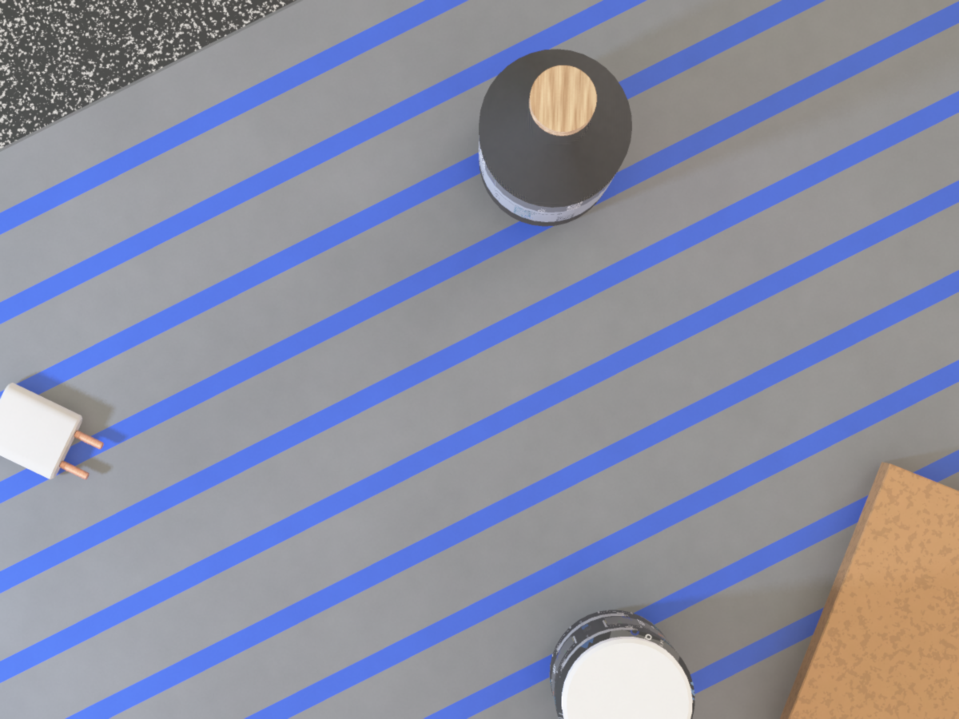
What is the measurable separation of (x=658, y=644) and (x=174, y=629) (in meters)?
0.294

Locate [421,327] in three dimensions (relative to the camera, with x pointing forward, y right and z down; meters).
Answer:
(1.431, -0.033, -0.018)

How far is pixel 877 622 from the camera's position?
1399mm

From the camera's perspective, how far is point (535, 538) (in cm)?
143.0

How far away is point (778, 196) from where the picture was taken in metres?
1.432

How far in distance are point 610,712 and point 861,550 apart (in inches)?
7.86

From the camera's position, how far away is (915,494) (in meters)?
1.400

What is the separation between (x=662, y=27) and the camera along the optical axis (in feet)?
4.703

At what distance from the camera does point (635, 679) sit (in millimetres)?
1286

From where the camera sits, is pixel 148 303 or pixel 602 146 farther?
pixel 148 303

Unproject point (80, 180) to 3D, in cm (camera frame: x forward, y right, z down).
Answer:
(143.2, -22.7, -10.2)

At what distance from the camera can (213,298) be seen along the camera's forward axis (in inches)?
56.36

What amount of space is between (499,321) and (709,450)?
0.140m

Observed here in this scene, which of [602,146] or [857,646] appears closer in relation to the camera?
[602,146]

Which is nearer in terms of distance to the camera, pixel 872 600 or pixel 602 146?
pixel 602 146

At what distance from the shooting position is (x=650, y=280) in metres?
1.432

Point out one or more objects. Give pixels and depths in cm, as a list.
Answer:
- charger [39, 432]: 141.7 cm

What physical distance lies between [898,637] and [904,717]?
0.044 metres
